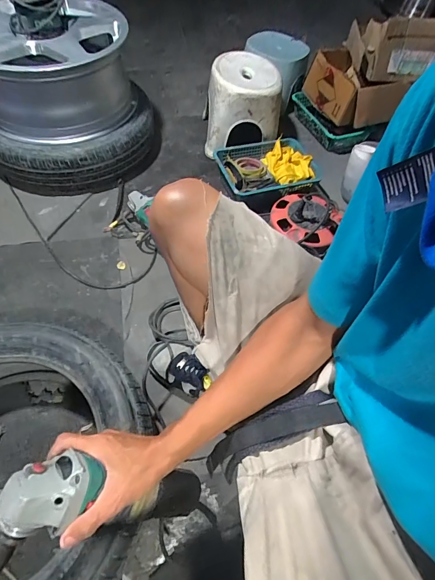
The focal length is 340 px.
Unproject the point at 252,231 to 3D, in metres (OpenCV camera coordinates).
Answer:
(0.046, -0.077, 0.451)

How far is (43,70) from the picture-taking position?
0.84 m

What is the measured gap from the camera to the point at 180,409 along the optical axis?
2.471ft

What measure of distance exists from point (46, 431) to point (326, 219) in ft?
2.76

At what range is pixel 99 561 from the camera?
475 mm

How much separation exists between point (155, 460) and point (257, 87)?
1071 mm

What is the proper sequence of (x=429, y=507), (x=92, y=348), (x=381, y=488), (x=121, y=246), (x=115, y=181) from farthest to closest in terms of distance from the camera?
(x=115, y=181), (x=121, y=246), (x=92, y=348), (x=381, y=488), (x=429, y=507)

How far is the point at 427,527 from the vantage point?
26.7 centimetres

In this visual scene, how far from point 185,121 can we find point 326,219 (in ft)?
2.37

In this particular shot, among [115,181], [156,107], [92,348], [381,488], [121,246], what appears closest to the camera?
[381,488]

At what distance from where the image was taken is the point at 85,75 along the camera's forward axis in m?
0.90

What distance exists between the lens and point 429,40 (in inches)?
43.97

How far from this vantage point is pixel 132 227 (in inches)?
40.30

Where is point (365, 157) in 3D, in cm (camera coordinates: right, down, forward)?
(44.1, -39.5, 102.8)

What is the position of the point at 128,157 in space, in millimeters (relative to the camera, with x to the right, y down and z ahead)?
(-279, -414, 1080)

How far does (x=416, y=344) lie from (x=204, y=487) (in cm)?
54.8

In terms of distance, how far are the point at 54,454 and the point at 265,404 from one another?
264 millimetres

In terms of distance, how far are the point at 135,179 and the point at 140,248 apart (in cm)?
26.3

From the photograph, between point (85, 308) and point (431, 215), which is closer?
point (431, 215)

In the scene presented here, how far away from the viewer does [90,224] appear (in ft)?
3.33

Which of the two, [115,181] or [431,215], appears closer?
[431,215]

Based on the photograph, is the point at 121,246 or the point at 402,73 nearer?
the point at 121,246

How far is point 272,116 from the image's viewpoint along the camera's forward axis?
108.7 cm
